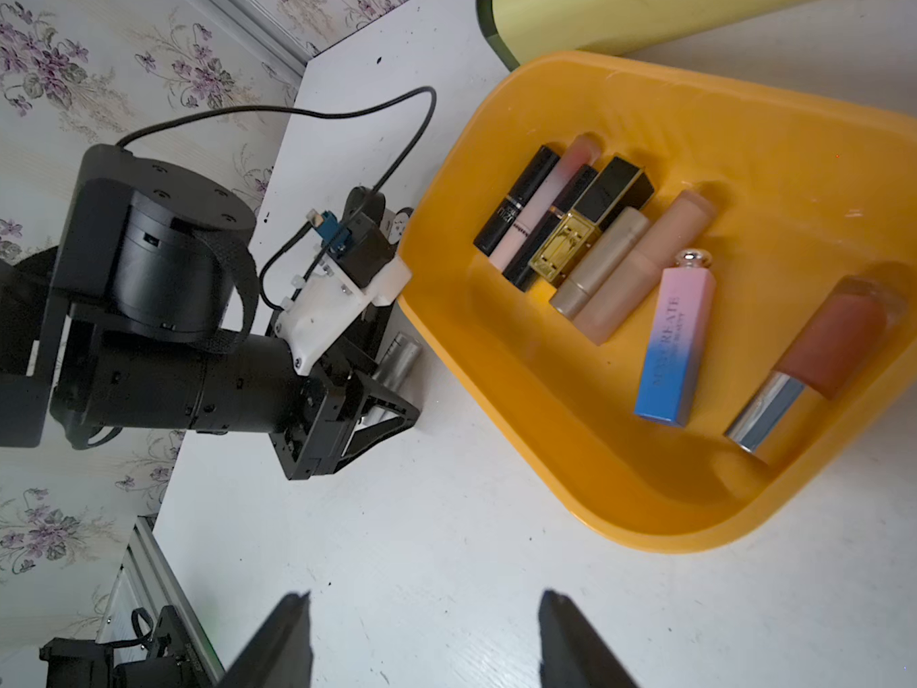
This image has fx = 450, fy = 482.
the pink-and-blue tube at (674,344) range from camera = 21.3 centimeters
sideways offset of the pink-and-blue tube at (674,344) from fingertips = 12.0 centimeters right
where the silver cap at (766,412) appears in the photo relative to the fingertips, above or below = above
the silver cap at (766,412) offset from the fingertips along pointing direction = 9.2 centimeters
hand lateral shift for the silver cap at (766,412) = 13.9 centimeters right
